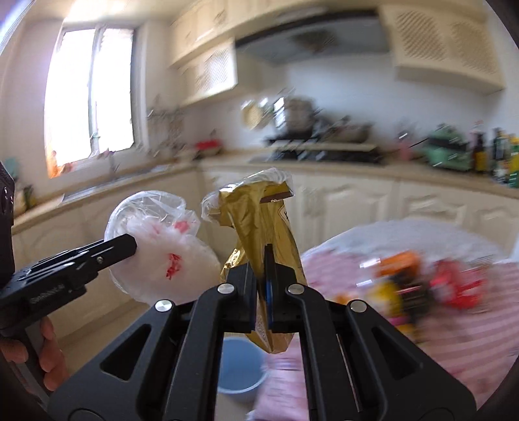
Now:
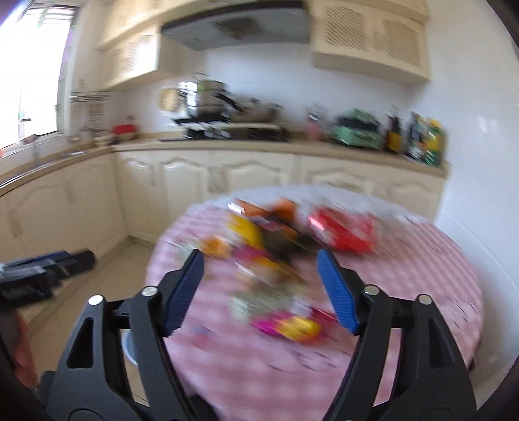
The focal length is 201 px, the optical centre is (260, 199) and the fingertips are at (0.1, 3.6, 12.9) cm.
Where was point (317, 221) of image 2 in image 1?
[438, 279]
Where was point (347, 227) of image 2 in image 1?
[462, 283]
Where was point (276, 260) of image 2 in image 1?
[410, 323]
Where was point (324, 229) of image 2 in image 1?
[443, 286]
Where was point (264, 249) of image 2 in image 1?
[401, 316]
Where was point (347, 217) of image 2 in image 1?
[461, 272]
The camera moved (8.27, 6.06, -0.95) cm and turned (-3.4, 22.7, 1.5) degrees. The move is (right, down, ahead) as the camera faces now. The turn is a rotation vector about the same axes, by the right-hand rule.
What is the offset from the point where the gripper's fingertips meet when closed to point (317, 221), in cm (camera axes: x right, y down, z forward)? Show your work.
Same point in image 1: (438, 279)
Lens distortion: too large to triangulate
Depth by eye ≈ 27.6 cm
Right of the camera ≈ 8.0 cm
Down from the camera ≈ 3.0 cm
Offset = (right, down, depth) − fingertips = (8.0, 3.0, 27.6) − (0.1, 3.6, 12.9) = (7.9, -0.6, 14.7) cm
Would the fingertips close on that exact spot? no
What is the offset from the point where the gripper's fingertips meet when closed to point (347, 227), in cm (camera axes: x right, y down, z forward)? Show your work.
Same point in image 1: (462, 283)
Lens distortion: too large to triangulate
Depth by eye ≈ 27.1 cm
Right of the camera ≈ 12.6 cm
Down from the camera ≈ 4.1 cm
Offset = (right, down, depth) − fingertips = (12.6, 4.1, 27.1) − (0.1, 3.6, 12.9) = (12.5, 0.5, 14.2) cm
Would the fingertips close on that exact spot? no
